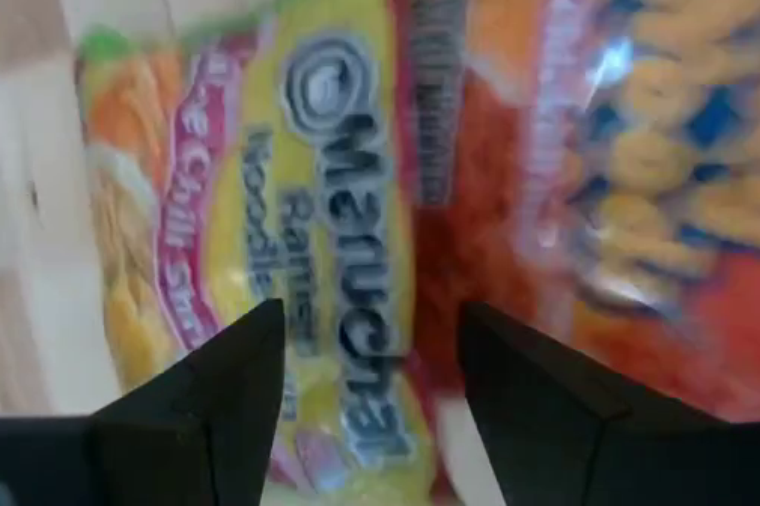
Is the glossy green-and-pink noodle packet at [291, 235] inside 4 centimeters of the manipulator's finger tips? Yes
